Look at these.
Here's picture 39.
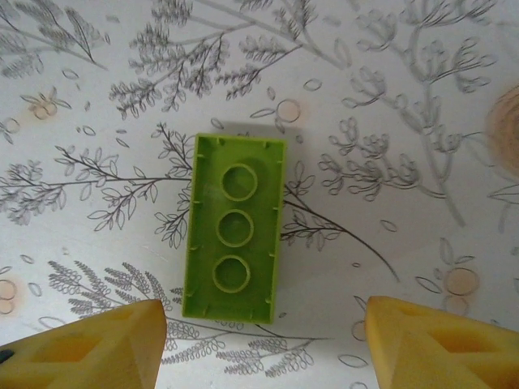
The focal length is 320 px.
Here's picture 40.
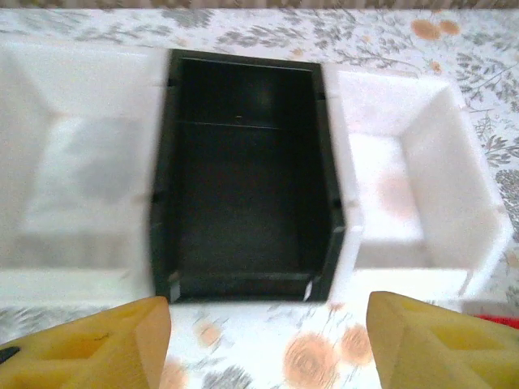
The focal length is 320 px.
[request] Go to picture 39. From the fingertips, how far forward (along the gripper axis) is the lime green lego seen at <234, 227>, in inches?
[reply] 1.0 in
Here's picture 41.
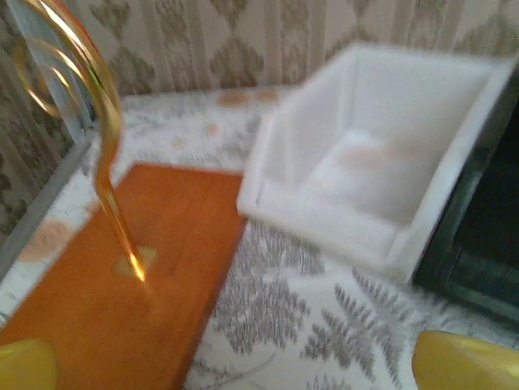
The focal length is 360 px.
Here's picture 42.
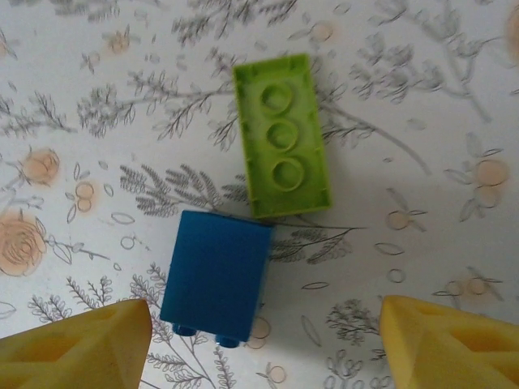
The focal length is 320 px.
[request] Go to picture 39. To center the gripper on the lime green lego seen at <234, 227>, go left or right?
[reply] left
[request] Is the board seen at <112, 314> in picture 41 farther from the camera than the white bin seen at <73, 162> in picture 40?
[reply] no
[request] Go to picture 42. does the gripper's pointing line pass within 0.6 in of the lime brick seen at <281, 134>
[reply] no
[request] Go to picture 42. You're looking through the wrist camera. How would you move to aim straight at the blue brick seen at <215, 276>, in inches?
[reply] left 0.7 in, up 0.1 in
